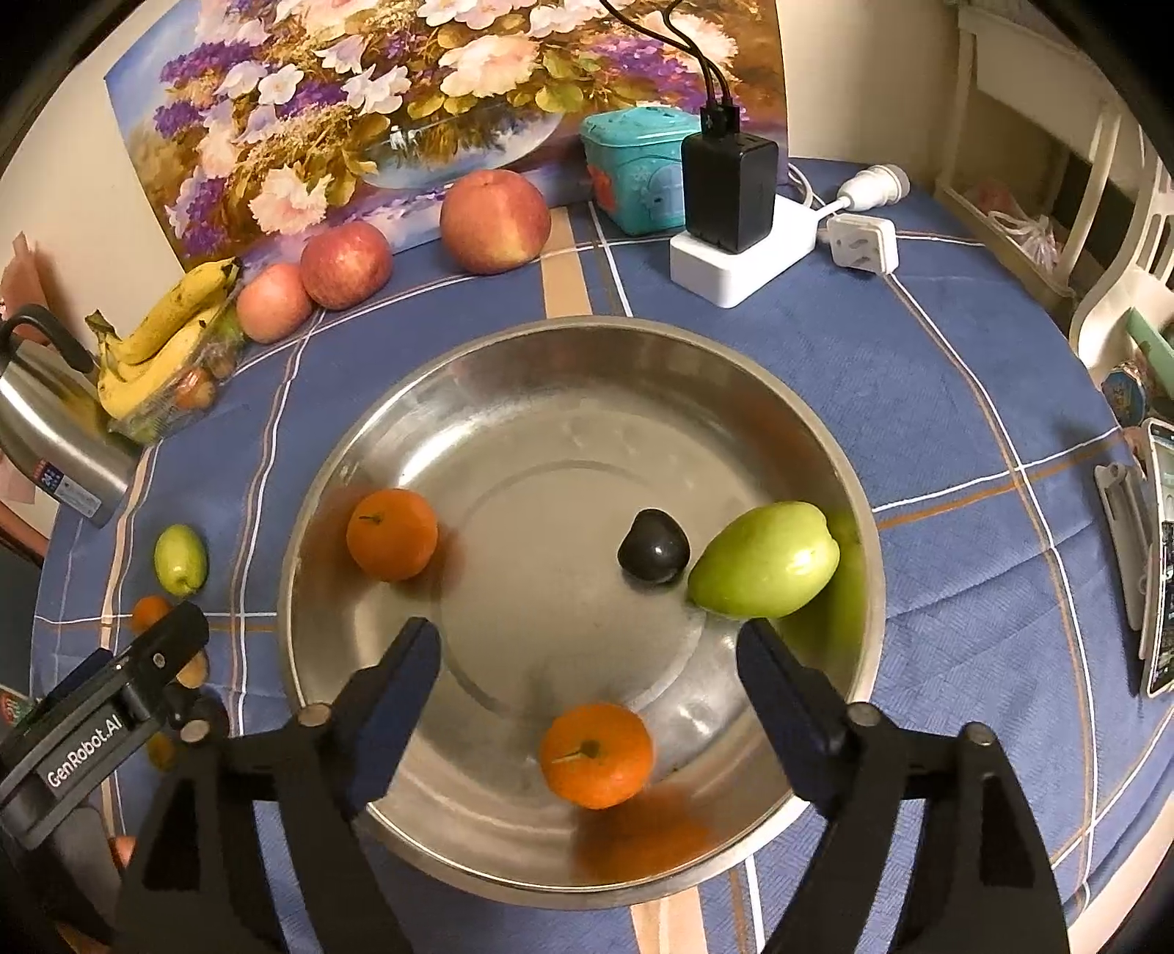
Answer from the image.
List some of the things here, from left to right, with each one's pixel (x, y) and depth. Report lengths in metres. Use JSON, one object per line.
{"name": "red apple", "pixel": [271, 307], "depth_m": 0.273}
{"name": "red apple", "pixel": [344, 266], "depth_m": 0.262}
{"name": "red apple", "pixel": [497, 221], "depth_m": 0.238}
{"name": "large metal bowl", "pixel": [536, 449], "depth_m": 0.205}
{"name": "teal plastic box", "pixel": [633, 155], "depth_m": 0.220}
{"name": "black plum", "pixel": [655, 550], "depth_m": 0.157}
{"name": "white plug adapter", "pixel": [721, 277], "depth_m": 0.219}
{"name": "black power adapter", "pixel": [729, 174], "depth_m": 0.169}
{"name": "green pear", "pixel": [773, 559], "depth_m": 0.133}
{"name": "white plug adapter", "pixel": [869, 244], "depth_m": 0.208}

